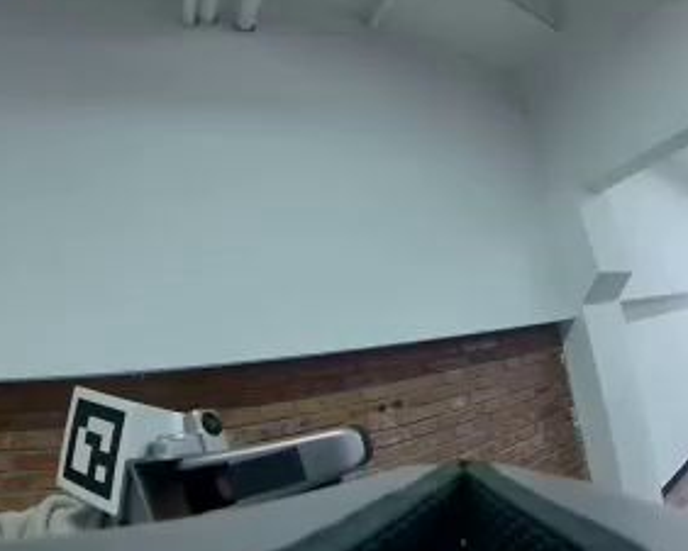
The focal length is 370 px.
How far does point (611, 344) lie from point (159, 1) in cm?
291.0

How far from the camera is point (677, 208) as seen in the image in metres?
2.980

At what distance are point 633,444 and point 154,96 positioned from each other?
2852mm

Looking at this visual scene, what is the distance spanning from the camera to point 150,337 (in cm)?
111.3

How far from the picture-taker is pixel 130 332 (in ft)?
3.603

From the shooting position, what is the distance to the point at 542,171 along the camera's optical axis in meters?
2.053

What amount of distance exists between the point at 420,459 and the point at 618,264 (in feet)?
5.018

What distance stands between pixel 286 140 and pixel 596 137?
1.673 metres

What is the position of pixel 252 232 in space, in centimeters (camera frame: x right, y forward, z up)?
(-31.9, 132.3, 14.6)

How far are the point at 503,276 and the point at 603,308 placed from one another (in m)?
0.774

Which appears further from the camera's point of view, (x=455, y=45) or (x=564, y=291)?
(x=455, y=45)

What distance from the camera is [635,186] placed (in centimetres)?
264.3

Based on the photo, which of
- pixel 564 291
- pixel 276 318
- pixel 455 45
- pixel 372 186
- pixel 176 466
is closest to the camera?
pixel 176 466

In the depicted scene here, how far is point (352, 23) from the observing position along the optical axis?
1849mm

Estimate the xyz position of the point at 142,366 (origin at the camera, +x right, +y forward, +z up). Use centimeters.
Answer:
(-60.3, 108.4, -26.1)

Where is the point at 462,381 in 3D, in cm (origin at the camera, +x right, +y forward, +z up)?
(51.5, 156.3, -48.5)

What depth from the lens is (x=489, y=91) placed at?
2115mm

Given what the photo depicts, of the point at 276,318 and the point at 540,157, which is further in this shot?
the point at 540,157

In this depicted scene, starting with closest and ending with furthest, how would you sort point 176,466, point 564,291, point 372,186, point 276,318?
point 176,466
point 276,318
point 372,186
point 564,291

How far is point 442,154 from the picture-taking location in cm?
176.8

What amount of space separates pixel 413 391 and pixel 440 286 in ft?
1.497

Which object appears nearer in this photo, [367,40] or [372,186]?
[372,186]

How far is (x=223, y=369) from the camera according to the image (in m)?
1.282
